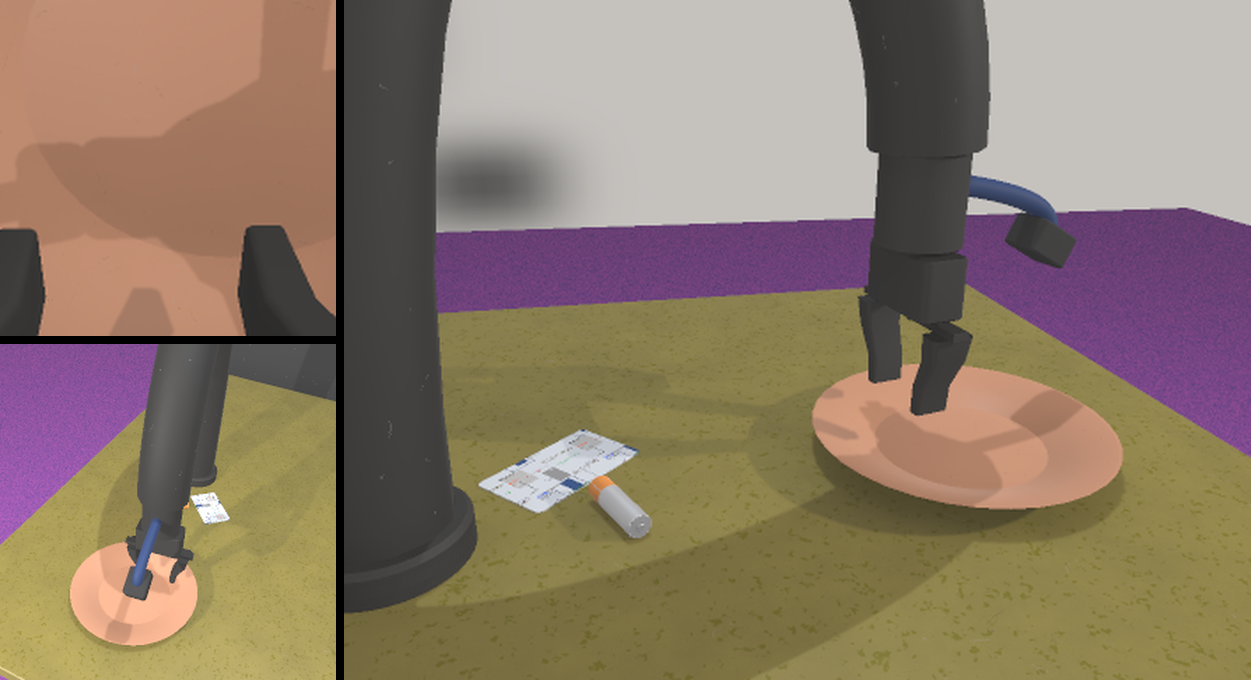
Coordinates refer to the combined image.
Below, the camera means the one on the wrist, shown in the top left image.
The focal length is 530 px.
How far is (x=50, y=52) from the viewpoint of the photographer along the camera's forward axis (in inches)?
4.85

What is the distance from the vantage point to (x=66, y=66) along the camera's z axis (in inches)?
4.95

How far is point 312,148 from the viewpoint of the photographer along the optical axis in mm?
145

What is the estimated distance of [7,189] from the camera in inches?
5.60

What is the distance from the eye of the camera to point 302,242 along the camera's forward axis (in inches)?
6.54

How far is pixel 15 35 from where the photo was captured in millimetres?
119
